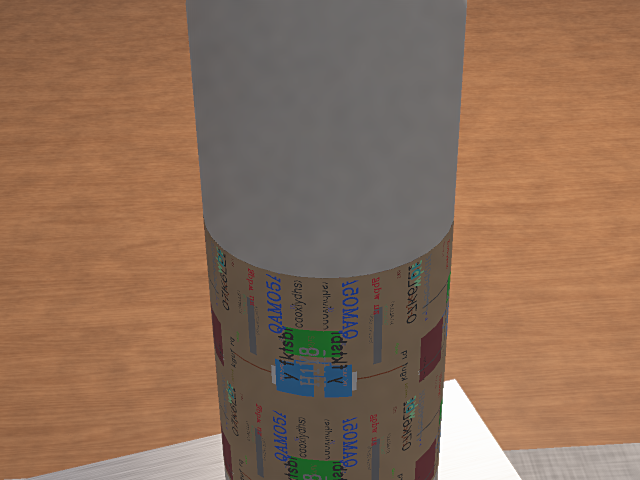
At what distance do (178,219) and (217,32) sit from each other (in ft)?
6.375

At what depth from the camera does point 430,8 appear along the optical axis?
32.1cm

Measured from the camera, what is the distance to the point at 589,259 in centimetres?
210.7

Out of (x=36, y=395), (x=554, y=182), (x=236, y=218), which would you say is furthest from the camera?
(x=554, y=182)

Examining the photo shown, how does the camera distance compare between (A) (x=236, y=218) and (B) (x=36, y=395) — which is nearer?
(A) (x=236, y=218)

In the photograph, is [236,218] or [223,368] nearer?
[236,218]

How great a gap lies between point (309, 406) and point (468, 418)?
16.2 cm

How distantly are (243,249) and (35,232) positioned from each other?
6.345ft

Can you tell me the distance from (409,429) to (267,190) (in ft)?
0.377

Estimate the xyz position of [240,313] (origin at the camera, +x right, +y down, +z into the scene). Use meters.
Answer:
(-0.027, 0.025, 0.375)

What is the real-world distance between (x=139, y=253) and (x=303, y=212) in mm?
1838

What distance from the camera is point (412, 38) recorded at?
0.317 metres

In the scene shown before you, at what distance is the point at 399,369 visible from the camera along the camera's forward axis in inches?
15.04

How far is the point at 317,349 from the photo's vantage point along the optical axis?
36.9cm

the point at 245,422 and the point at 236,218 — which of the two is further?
the point at 245,422

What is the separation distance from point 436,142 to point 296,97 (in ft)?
0.166

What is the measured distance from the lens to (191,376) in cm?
183.4

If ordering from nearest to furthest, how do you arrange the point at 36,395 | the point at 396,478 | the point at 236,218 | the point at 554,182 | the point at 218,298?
the point at 236,218
the point at 218,298
the point at 396,478
the point at 36,395
the point at 554,182

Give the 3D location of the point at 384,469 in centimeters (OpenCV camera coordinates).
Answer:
(2.4, 8.4, 40.4)

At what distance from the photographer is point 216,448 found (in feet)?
1.672

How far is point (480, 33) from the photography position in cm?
303.9

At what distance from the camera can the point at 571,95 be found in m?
2.705

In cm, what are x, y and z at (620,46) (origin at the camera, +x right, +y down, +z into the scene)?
(80.1, -51.6, 295.1)
